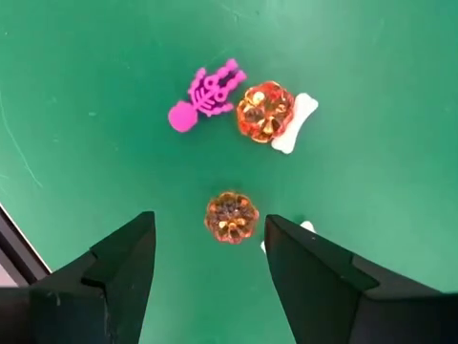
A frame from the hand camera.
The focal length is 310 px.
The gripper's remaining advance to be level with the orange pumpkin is 1.1 cm.
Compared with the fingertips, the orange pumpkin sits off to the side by 0.8 cm right.
